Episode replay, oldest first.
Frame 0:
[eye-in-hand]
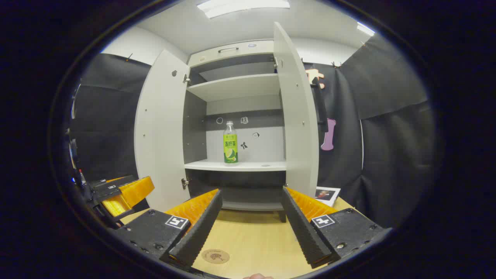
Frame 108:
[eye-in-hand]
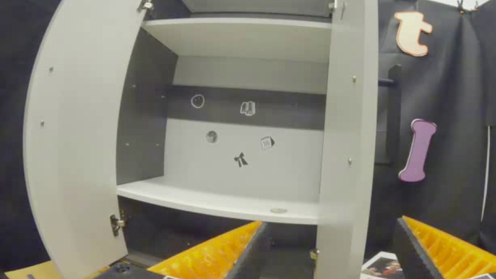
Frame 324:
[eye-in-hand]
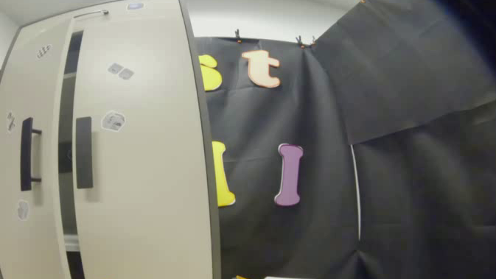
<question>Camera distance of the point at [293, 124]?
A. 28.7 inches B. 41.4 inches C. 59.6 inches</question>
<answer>B</answer>
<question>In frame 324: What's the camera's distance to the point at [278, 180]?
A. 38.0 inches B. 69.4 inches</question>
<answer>A</answer>
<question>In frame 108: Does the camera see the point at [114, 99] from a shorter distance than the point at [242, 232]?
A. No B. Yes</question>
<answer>A</answer>
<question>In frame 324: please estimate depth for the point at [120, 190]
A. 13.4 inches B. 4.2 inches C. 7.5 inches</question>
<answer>A</answer>
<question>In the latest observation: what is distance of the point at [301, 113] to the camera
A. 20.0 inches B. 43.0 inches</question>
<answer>B</answer>
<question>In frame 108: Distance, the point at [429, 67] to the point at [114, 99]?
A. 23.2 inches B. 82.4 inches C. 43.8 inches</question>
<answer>C</answer>
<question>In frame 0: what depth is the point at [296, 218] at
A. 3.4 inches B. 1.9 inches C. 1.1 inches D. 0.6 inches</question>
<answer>A</answer>
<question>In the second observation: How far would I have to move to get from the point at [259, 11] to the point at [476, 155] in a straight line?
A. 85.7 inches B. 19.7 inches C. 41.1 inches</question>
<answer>C</answer>
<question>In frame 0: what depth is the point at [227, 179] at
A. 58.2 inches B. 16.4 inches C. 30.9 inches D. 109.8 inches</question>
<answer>C</answer>
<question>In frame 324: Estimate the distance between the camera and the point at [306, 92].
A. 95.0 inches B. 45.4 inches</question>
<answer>B</answer>
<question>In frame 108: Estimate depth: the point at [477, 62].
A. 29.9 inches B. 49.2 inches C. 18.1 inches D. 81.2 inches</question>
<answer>A</answer>
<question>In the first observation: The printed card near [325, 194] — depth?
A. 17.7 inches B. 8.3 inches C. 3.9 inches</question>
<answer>A</answer>
